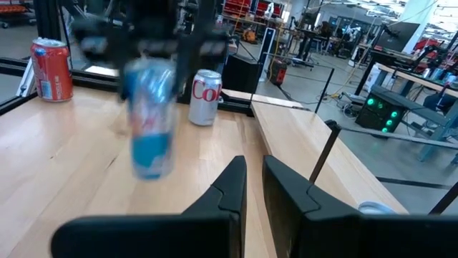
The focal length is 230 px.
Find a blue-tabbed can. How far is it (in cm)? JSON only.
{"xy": [156, 126], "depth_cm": 24.7}
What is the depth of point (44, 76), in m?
0.481
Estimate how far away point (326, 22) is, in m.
4.355
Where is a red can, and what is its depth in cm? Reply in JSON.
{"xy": [50, 50], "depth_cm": 46.6}
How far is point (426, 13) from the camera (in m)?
3.538
